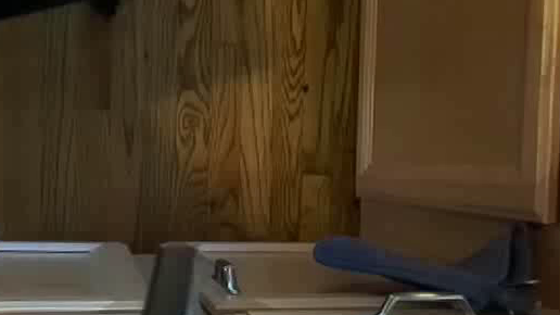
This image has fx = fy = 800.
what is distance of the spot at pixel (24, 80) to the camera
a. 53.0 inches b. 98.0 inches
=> a
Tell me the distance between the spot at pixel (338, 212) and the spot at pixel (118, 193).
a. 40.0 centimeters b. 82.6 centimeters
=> a
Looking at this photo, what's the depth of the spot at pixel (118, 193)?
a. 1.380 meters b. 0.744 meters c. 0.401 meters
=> a
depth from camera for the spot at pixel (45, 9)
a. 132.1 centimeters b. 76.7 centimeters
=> a
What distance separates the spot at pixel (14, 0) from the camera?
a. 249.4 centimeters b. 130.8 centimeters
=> b
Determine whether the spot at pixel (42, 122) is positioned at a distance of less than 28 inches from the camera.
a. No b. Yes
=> a
